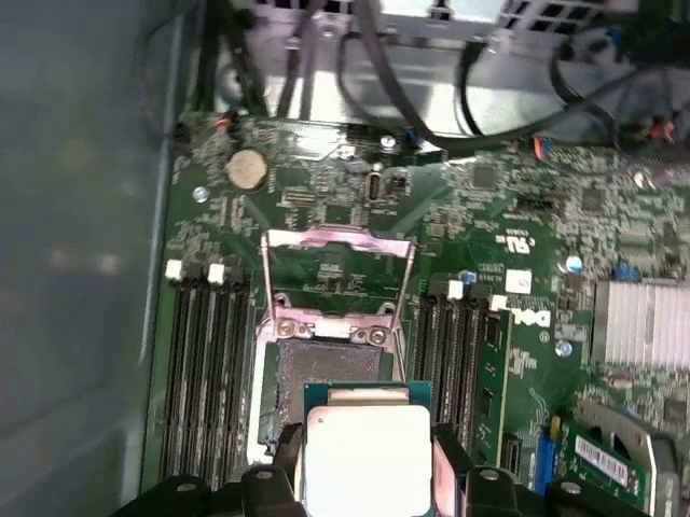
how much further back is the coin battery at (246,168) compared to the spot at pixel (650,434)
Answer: Close to 6.1 cm.
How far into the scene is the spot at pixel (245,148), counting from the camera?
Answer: 22.0 cm or so.
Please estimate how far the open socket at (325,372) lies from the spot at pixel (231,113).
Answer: They're about 13.6 cm apart.
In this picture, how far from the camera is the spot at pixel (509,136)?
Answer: That's 21.5 cm.
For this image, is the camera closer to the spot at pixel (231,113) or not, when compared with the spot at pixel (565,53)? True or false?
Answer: true
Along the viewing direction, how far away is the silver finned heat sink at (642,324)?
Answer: I'd estimate 21.2 cm.
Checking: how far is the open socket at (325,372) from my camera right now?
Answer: 21.7 cm or so.
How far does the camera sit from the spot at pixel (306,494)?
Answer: Maybe 14.6 cm.
